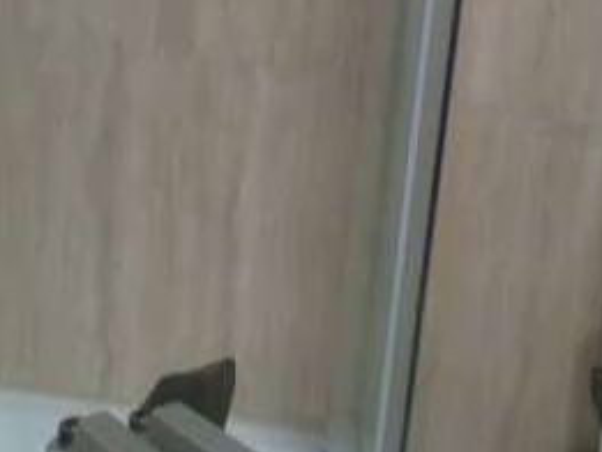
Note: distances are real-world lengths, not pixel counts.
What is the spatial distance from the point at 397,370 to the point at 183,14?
1.760 feet

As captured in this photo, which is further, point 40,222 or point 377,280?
point 40,222

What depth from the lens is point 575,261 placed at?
117.6cm

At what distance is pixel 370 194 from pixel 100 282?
42.1 centimetres

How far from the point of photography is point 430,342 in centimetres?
119.5

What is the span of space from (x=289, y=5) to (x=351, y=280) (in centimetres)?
32.8

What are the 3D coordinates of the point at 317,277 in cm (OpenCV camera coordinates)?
(2.9, 5.9, 118.7)

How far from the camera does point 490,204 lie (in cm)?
116.2

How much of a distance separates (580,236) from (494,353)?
0.644ft

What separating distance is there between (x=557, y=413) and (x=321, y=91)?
0.551 m

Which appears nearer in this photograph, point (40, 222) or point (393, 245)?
point (393, 245)

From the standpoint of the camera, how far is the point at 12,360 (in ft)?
3.976

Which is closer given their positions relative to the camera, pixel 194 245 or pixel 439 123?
pixel 439 123

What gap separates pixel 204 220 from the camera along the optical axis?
1.173 m

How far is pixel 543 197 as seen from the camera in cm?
115.9

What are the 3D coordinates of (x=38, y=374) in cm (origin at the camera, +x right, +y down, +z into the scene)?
(-39.5, 16.7, 121.6)

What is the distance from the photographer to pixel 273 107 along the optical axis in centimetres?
114.2

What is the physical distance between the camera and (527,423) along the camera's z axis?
1224 millimetres

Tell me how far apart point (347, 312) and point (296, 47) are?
31.5cm

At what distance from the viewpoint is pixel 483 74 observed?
1129 millimetres

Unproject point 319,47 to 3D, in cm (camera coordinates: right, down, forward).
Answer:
(3.1, -20.2, 112.5)
